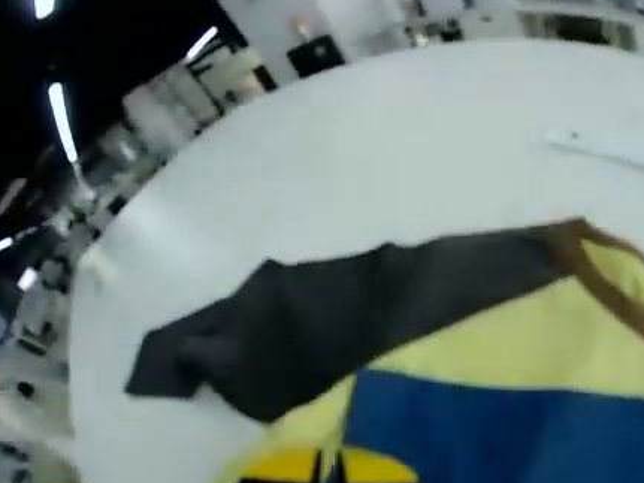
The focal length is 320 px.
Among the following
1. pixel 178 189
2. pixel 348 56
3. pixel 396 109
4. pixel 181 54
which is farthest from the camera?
pixel 181 54

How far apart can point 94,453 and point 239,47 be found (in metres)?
3.336

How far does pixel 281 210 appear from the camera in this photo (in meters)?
0.376

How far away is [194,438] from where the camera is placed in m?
0.187

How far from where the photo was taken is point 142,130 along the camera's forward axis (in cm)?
483.4

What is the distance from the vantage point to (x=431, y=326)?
0.169m

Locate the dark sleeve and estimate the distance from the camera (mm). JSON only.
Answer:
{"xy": [324, 328], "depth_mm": 206}

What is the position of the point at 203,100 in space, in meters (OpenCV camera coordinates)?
(-2.258, -2.867, 5.468)

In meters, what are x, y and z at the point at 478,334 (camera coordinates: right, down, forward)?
(0.087, 0.048, 0.152)

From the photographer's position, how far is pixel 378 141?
397mm

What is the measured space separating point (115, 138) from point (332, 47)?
448.3 centimetres

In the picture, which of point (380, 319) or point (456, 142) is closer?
point (380, 319)

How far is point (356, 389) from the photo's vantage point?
154 mm

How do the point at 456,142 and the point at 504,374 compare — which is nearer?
the point at 504,374

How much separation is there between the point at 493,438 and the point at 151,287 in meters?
0.458

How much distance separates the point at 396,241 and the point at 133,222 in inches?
36.07

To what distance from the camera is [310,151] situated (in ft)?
1.577

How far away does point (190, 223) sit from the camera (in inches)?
20.72
